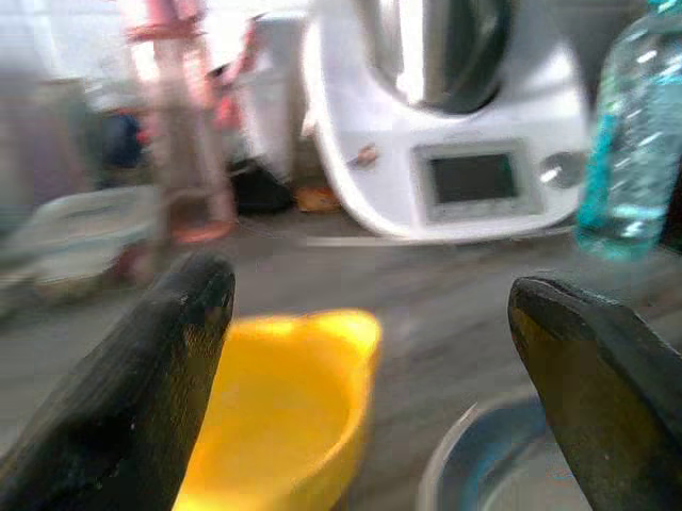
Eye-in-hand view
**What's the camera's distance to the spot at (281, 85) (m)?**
Looks like 0.555 m.

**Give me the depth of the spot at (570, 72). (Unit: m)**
Roughly 0.478 m from the viewpoint.

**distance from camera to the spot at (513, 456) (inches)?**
That's 7.8 in.

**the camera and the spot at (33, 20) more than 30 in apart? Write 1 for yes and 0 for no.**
0

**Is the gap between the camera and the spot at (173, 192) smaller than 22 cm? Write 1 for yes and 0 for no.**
0

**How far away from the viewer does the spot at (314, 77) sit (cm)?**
The depth is 44.7 cm.

